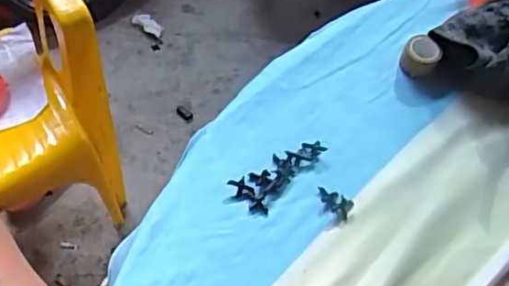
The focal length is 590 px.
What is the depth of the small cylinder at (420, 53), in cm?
60.5
